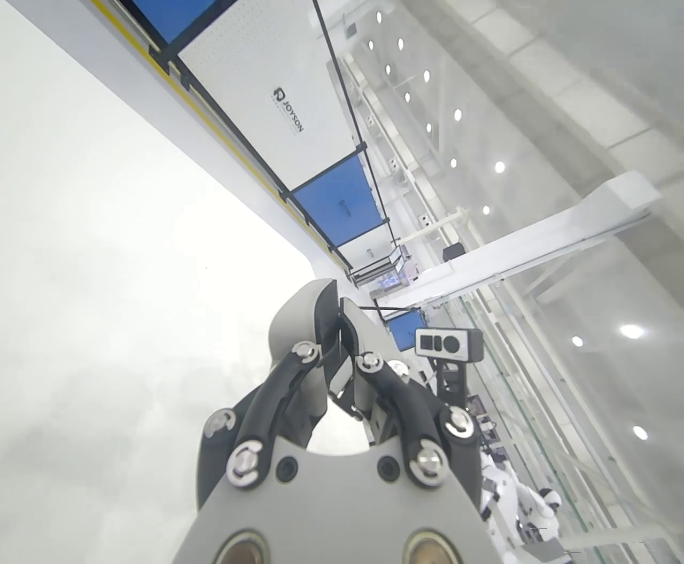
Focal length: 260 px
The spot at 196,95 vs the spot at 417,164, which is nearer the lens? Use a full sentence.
Looking at the spot at 196,95 and the spot at 417,164, what sits nearer the lens is the spot at 196,95.
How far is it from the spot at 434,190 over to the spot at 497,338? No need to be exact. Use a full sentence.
From the spot at 434,190 to the spot at 497,338 it is 2.9m.
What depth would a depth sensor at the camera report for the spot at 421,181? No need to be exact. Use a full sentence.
The spot at 421,181 is at a depth of 4.7m.
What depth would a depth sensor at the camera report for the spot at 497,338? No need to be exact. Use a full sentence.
The z-distance from the camera to the spot at 497,338 is 4.3m.
